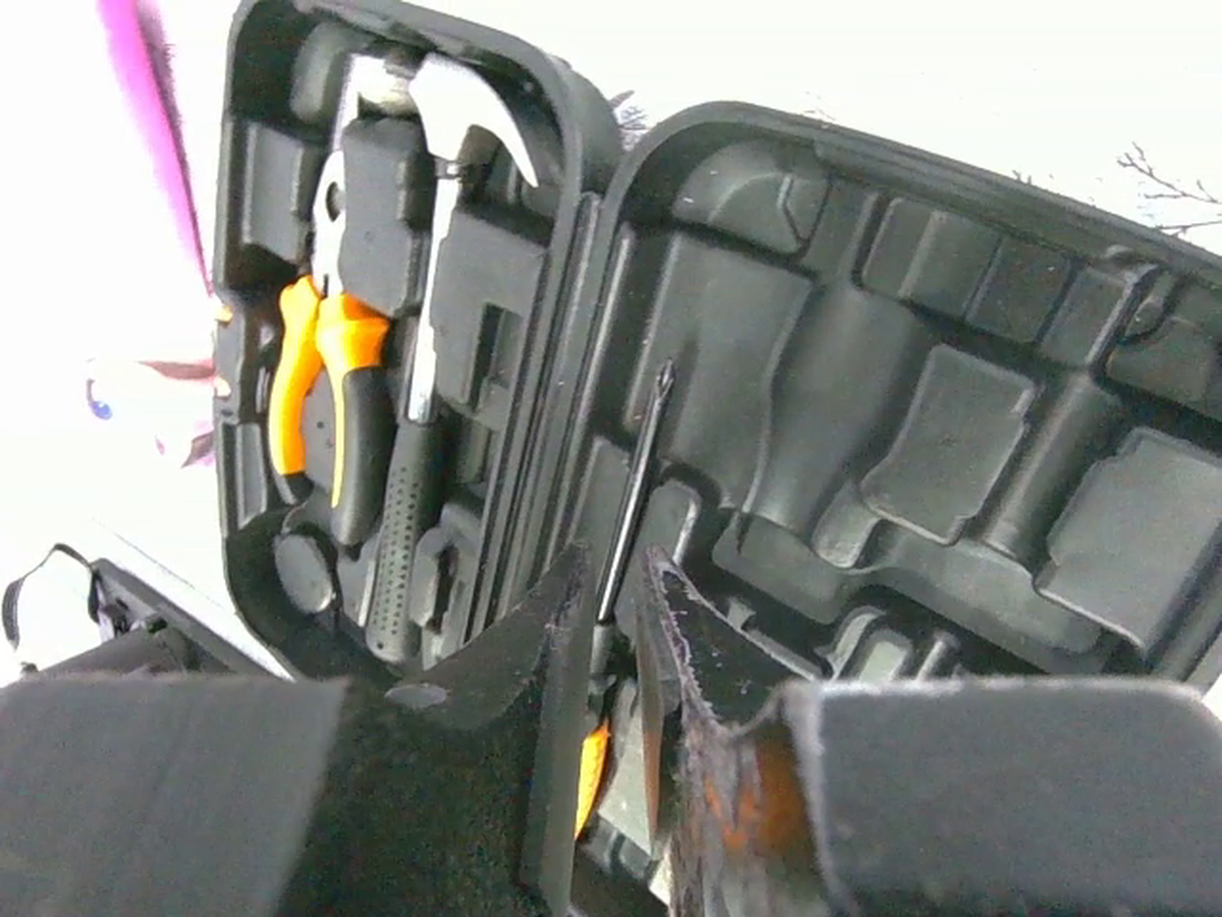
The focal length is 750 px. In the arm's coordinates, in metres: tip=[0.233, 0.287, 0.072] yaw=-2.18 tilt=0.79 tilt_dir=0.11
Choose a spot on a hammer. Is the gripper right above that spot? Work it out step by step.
Hammer: pixel (464, 113)
Going straight down, the gripper lands at: (722, 493)
Gap right in the image ≈ -0.075 m
Gap up in the image ≈ 0.092 m
Image right, in the arm's axes = (cos(yaw), sin(yaw)) = (cos(-2.18), sin(-2.18)) = (-0.572, -0.820)
Image up, in the arm's axes = (-sin(yaw), cos(yaw)) = (0.820, -0.572)
Move = gap right × image right + gap up × image up = -0.075 × (-0.572, -0.820) + 0.092 × (0.820, -0.572) = (0.118, 0.009) m
New position = tip + move = (0.233, 0.287) + (0.118, 0.009) = (0.351, 0.296) m
Distance to move = √(0.118² + 0.009²) = 0.118 m
Lined up (within 0.02 m)? 0.118 ≥ 0.02, so no
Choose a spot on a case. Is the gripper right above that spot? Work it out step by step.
Case: pixel (940, 440)
Going straight down, the gripper lands at: (722, 493)
Gap right in the image ≈ 0.050 m
Gap up in the image ≈ 0.021 m
Image right, in the arm's axes = (cos(yaw), sin(yaw)) = (cos(-2.18), sin(-2.18)) = (-0.572, -0.820)
Image up, in the arm's axes = (-sin(yaw), cos(yaw)) = (0.820, -0.572)
Move = gap right × image right + gap up × image up = 0.050 × (-0.572, -0.820) + 0.021 × (0.820, -0.572) = (-0.011, -0.053) m
New position = tip + move = (0.233, 0.287) + (-0.011, -0.053) = (0.222, 0.234) m
Distance to move = √((-0.011)² + (-0.053)²) = 0.054 m
Lined up (within 0.02 m)? 0.054 ≥ 0.02, so no
